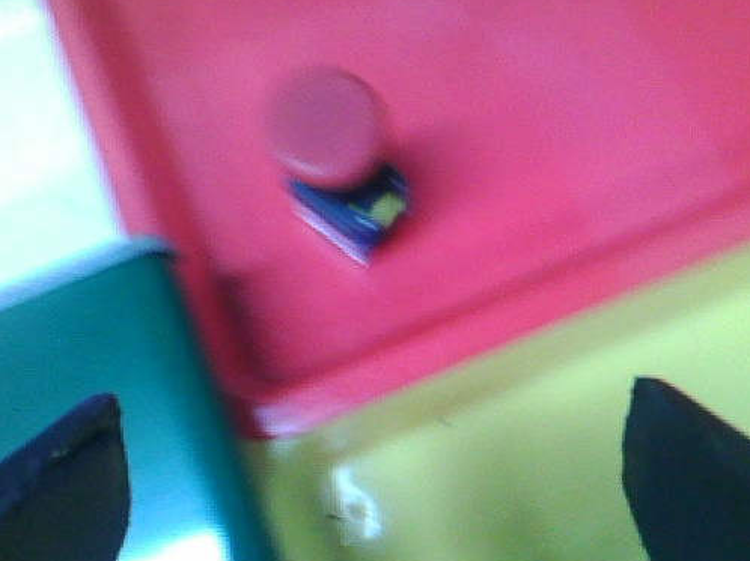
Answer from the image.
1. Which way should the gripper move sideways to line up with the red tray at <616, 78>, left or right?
right
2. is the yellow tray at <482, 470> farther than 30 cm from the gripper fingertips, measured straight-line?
no
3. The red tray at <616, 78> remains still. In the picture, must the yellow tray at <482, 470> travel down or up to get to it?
up
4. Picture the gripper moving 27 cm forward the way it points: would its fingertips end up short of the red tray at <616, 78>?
no
